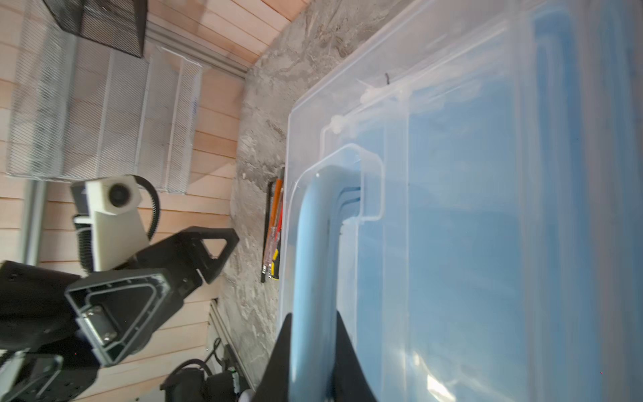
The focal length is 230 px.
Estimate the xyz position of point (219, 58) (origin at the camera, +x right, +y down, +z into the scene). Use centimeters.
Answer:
(-26.5, -40.0, 68.9)

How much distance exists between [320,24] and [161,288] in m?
0.420

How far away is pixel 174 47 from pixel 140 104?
183 mm

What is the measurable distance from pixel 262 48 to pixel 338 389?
734 mm

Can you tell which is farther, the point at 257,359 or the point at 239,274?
the point at 239,274

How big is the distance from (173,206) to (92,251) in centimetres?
53.2

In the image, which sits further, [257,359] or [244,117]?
[244,117]

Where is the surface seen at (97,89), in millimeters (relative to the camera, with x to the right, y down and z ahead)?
(-521, -253, 562)

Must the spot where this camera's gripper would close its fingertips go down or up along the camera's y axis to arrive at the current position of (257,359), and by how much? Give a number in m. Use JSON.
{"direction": "down", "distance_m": 0.251}

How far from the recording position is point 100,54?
55.3 cm

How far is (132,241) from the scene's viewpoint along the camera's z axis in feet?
0.729

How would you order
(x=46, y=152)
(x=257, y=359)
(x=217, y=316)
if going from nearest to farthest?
1. (x=257, y=359)
2. (x=46, y=152)
3. (x=217, y=316)

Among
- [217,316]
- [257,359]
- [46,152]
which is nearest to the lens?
[257,359]

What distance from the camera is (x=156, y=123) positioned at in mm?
606

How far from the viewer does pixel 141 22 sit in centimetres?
43.0

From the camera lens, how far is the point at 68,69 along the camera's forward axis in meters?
0.497

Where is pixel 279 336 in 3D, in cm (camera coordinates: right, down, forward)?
(-0.9, 4.6, 7.8)

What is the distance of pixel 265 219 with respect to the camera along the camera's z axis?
471mm

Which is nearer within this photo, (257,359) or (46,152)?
(257,359)

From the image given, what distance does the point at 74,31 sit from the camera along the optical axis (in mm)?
437

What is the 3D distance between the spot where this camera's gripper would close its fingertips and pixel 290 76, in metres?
0.453

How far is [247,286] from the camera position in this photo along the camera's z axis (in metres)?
0.530

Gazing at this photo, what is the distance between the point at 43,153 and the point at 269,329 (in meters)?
0.596

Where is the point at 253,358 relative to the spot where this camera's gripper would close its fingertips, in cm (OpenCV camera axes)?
(-10.6, 25.9, 36.6)

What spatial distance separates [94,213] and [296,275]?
22.5cm

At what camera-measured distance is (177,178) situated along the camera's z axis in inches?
23.24

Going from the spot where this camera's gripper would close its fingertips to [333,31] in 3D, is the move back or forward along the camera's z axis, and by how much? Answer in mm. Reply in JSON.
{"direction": "forward", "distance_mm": 254}
